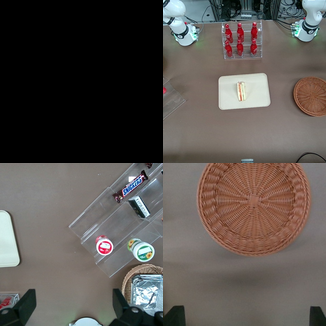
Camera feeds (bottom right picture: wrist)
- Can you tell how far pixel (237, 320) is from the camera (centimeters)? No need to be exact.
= 69
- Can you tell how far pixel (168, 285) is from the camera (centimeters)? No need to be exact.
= 68
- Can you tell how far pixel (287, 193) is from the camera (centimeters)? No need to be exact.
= 56
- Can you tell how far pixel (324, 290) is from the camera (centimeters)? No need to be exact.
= 63
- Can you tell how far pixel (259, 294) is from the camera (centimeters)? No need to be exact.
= 66
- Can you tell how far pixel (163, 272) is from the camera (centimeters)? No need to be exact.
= 67
